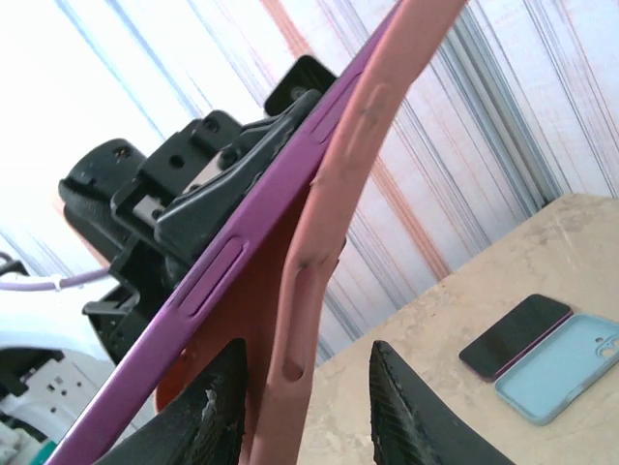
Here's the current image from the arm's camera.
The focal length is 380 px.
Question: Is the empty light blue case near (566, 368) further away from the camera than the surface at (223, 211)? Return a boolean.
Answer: true

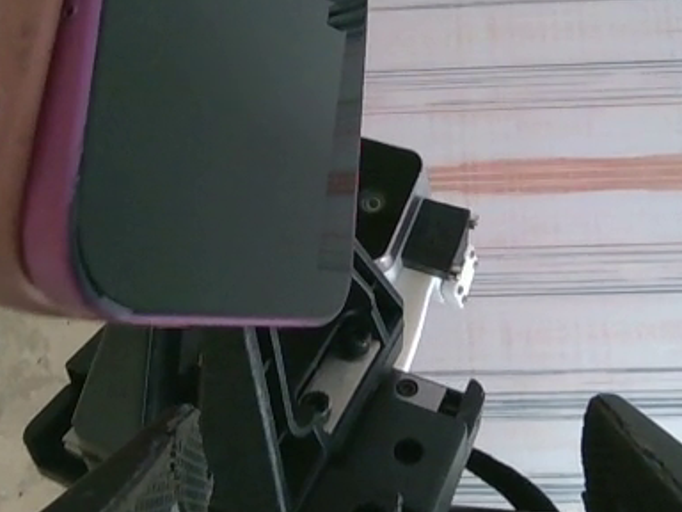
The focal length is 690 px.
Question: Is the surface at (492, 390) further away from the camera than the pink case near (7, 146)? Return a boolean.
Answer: true

